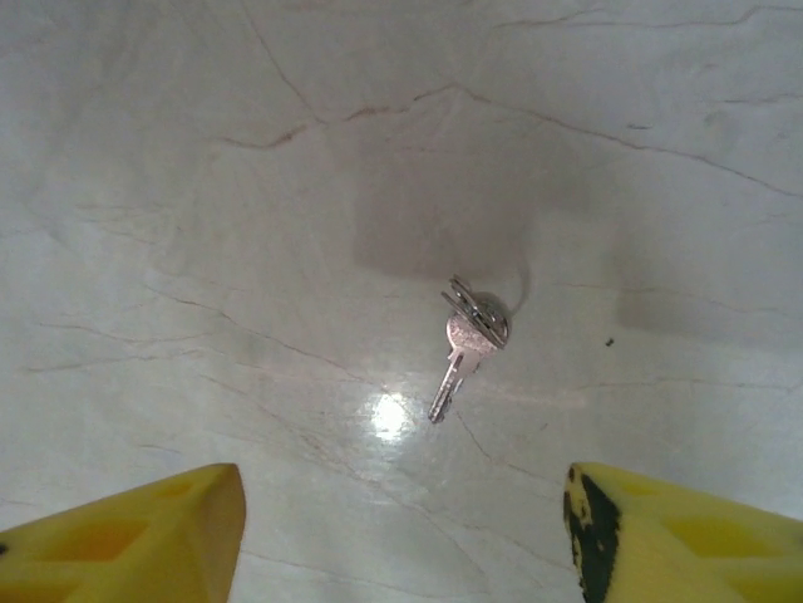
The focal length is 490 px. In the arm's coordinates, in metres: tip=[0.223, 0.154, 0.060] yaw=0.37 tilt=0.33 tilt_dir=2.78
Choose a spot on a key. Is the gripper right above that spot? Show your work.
Key: at (468, 337)
Where the gripper would land: (444, 387)
Gap right in the picture ≈ 0.007 m
Gap up in the picture ≈ 0.015 m
Picture right, in the arm's axes = (cos(yaw), sin(yaw)) = (cos(0.37), sin(0.37)) = (0.932, 0.362)
Picture up, in the arm's axes = (-sin(yaw), cos(yaw)) = (-0.362, 0.932)
Move = gap right × picture right + gap up × picture up = 0.007 × (0.932, 0.362) + 0.015 × (-0.362, 0.932) = (0.001, 0.017) m
New position = tip + move = (0.223, 0.154) + (0.001, 0.017) = (0.224, 0.171) m
Length of the move = √(0.001² + 0.017²) = 0.017 m
Lined up (within 0.02 m)? 0.017 < 0.02, so yes
